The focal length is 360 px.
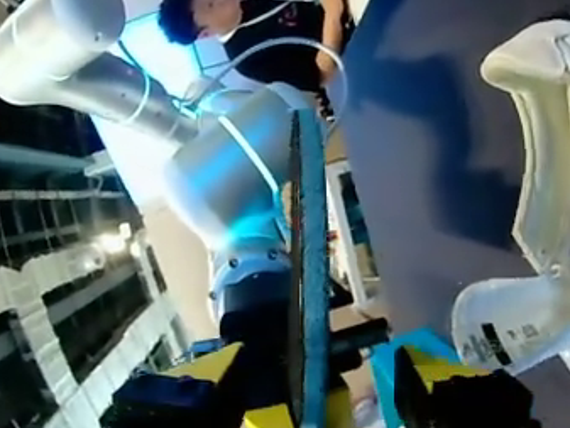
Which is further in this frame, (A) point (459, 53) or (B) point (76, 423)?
(B) point (76, 423)

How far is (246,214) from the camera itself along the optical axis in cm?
35.9

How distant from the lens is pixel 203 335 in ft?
8.385

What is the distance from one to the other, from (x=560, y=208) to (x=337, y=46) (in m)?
1.125

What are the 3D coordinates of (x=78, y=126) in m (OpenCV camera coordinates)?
(-3.774, -1.555, 5.577)

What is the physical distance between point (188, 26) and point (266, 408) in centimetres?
117.1

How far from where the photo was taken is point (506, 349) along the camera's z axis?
161mm

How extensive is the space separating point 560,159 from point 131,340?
6.433 m

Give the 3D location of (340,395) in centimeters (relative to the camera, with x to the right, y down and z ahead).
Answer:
(2.3, 7.9, 14.1)

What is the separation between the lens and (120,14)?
0.340 meters

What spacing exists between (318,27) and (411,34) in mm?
840

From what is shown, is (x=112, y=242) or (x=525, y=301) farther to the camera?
(x=112, y=242)

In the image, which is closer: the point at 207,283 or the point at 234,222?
the point at 234,222

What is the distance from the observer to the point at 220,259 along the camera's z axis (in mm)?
334

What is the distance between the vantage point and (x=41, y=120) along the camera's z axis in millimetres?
4707

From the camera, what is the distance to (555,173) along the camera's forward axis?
0.181 metres

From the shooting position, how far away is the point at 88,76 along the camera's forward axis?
1.389ft
